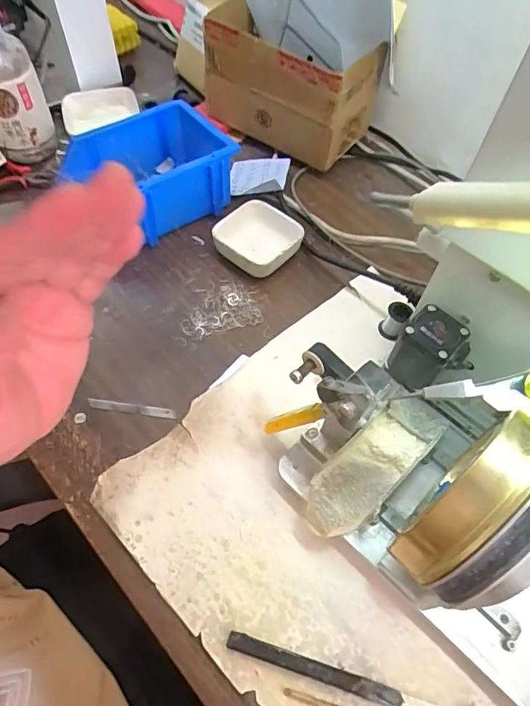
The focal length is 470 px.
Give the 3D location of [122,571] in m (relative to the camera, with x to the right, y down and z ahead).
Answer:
(-0.112, 0.171, 0.365)

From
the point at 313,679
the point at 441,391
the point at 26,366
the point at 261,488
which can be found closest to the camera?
the point at 26,366

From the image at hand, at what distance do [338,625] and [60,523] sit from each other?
0.309m

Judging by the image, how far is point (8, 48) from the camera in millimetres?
562

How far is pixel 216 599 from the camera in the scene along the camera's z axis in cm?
35.5

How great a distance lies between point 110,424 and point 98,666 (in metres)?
0.190

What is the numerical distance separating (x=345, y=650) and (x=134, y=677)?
186 mm

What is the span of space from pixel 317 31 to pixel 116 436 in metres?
0.591

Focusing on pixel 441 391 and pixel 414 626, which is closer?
pixel 441 391

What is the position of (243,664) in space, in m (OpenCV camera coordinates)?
(-0.015, 0.226, 0.332)

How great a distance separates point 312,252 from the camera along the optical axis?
56.3cm

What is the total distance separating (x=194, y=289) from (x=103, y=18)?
0.376 metres

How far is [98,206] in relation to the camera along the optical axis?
0.200m

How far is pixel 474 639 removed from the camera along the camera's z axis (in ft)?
1.089

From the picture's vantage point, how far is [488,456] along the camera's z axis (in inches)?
8.80

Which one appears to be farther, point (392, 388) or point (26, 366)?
point (392, 388)

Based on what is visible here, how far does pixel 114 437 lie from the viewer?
425 mm

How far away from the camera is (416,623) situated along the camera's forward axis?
34.9 cm

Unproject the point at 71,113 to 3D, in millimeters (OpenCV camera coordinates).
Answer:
(-285, -352, 719)

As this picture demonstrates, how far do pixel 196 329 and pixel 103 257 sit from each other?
0.862ft

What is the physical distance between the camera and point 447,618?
0.335m

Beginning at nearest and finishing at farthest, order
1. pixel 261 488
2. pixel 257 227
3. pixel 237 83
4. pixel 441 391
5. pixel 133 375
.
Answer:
pixel 441 391, pixel 261 488, pixel 133 375, pixel 257 227, pixel 237 83

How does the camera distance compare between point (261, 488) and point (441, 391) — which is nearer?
point (441, 391)
